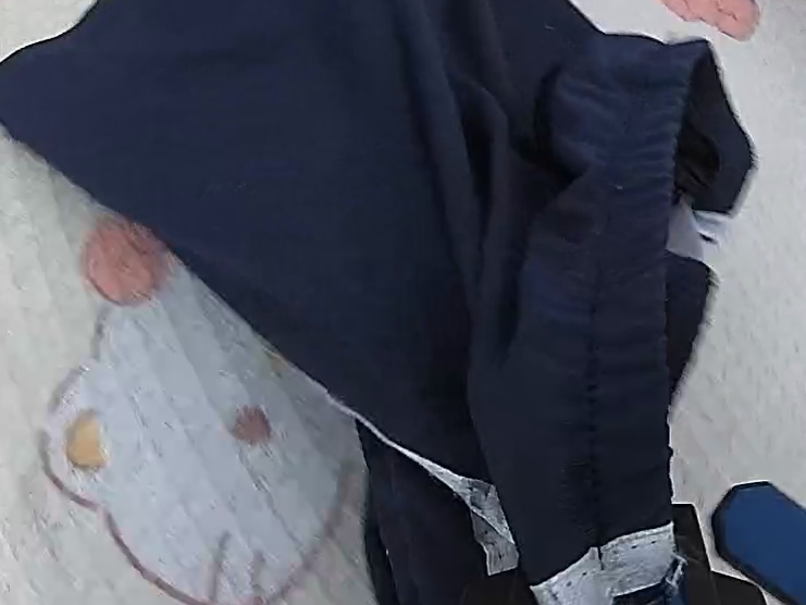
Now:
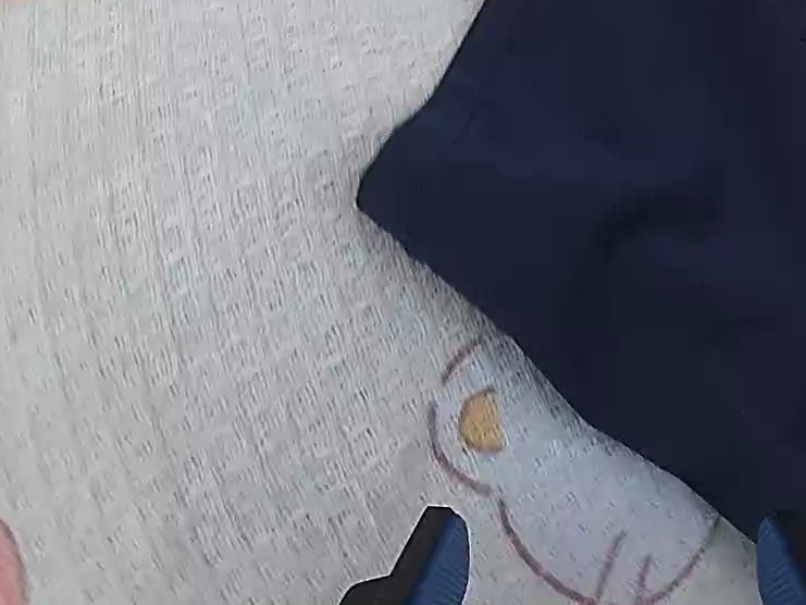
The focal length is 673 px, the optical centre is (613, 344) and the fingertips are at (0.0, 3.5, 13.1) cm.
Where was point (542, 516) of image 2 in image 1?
[147, 524]
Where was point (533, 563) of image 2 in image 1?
[145, 571]
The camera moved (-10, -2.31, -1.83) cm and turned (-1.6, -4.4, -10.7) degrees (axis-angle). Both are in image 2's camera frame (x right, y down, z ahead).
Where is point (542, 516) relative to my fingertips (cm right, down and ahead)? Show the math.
Match in image 1: (147, 524)
Lens distortion: too large to triangulate
Depth ≈ 17.0 cm
Right of the camera ≈ -1.9 cm
Down from the camera ≈ 4.5 cm
Offset = (right, down, depth) - fingertips = (-1.9, 4.5, 17.0) - (0.0, 3.5, 13.1) = (-1.9, 1.0, 3.9) cm
Between the fingers? no
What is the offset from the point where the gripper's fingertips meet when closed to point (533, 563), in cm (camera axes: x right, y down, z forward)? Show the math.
Match in image 1: (145, 571)
Lens distortion: too large to triangulate
Depth ≈ 16.6 cm
Right of the camera ≈ -2.1 cm
Down from the camera ≈ 5.6 cm
Offset = (right, down, depth) - fingertips = (-2.1, 5.6, 16.6) - (0.0, 3.5, 13.1) = (-2.1, 2.1, 3.5) cm
Between the fingers? no
